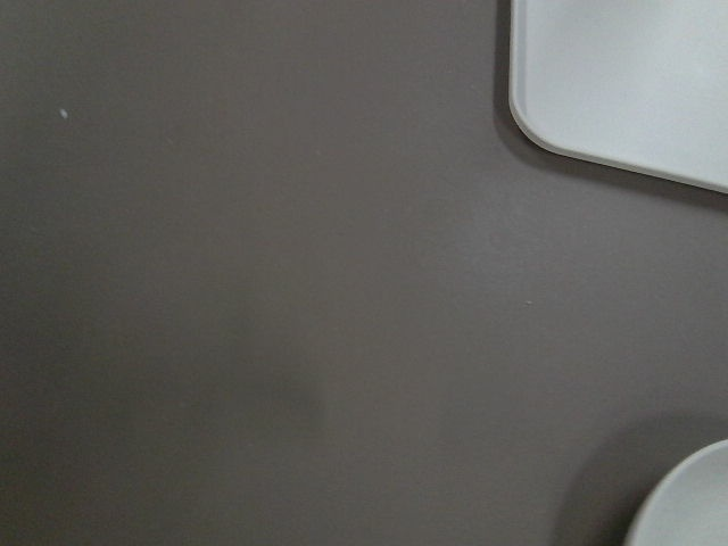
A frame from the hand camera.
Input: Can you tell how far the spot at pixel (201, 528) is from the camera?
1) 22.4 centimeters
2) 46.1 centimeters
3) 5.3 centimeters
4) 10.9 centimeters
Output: 1
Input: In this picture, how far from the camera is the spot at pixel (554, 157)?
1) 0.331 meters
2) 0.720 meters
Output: 1
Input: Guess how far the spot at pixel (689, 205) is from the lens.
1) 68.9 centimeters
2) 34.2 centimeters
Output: 2
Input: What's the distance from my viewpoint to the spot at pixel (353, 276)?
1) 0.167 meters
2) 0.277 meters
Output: 2
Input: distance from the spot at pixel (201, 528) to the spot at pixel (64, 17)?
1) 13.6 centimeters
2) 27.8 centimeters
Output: 2
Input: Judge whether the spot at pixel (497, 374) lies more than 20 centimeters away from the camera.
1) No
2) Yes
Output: 2
